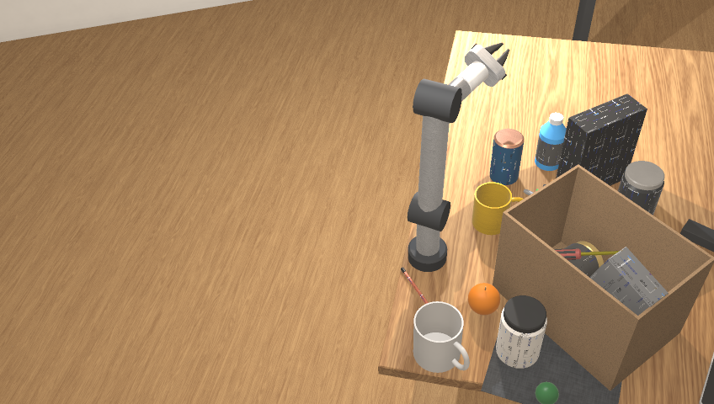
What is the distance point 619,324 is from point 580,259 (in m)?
0.229

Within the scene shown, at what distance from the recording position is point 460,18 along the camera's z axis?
3728 millimetres

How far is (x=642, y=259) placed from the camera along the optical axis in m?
1.379

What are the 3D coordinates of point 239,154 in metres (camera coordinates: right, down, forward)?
(-0.493, -0.200, 3.084)

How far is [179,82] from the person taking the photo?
3458 mm

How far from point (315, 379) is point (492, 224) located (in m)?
1.013

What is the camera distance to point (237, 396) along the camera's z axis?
229.6 centimetres

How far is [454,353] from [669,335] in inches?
15.84

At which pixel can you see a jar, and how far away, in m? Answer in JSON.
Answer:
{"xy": [642, 184], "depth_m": 1.506}

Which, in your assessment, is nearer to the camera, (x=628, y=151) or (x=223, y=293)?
(x=628, y=151)

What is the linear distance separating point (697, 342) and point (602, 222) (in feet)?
0.923

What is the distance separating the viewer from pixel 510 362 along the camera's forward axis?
134.4cm

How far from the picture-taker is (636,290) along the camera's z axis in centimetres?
118.3

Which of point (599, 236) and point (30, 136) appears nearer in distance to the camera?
point (599, 236)

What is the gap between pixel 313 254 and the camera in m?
2.684

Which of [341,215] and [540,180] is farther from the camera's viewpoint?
[341,215]

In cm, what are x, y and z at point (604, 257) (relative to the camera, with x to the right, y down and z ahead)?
(49.4, 11.0, 146.4)

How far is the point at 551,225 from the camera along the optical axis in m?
1.485
